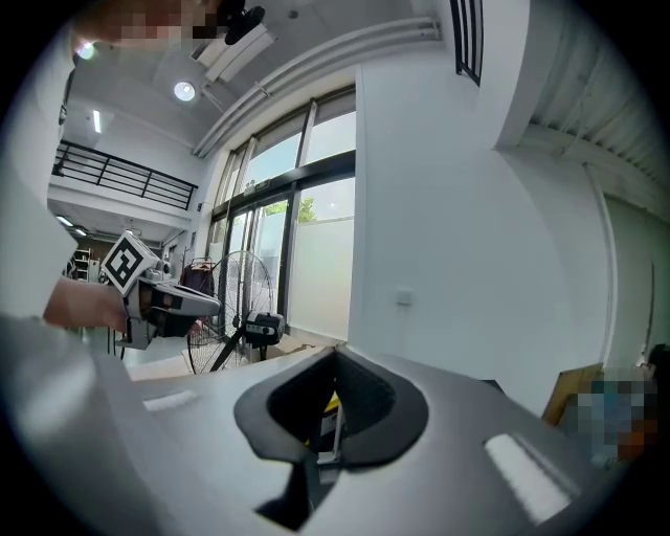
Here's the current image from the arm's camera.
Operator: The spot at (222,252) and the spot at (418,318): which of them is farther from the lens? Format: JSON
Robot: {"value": "spot at (222,252)"}
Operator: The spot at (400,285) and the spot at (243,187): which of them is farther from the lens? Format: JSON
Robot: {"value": "spot at (243,187)"}
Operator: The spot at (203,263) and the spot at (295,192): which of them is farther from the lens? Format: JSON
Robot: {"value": "spot at (203,263)"}
